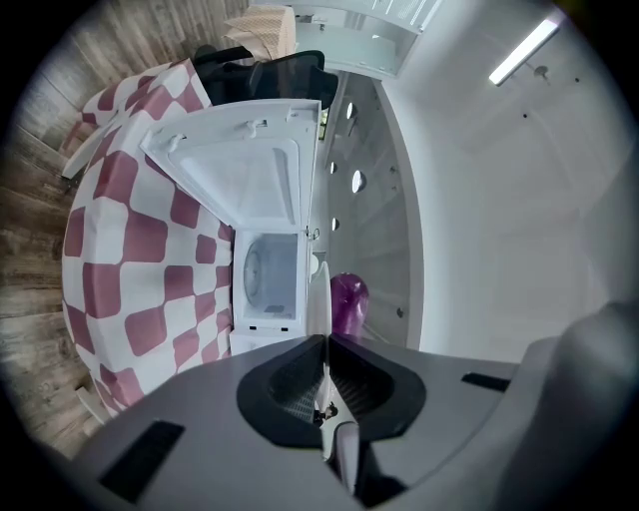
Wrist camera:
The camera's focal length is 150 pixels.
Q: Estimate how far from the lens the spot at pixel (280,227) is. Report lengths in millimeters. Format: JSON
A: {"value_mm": 428}
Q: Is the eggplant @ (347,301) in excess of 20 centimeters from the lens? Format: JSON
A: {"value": false}
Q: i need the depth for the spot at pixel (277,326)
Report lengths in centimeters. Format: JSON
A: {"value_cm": 44.1}
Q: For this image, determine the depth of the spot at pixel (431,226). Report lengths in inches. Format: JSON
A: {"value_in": 53.8}
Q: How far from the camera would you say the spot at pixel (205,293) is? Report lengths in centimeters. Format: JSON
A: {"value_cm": 29.7}
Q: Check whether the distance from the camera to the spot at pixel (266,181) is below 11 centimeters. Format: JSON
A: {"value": false}
